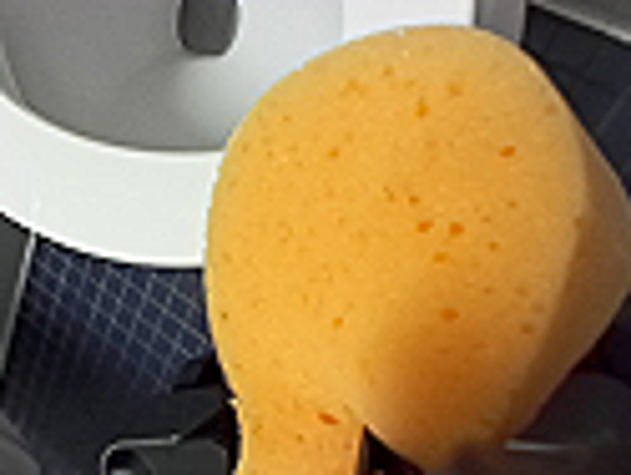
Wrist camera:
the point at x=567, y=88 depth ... 0.562 m
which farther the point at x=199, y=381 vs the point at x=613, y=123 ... the point at x=199, y=381
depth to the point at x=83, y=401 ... 1.062 m
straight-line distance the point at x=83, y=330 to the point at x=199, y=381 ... 0.416 m
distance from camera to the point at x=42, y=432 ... 1.149 m
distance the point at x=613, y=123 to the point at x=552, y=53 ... 0.121 m
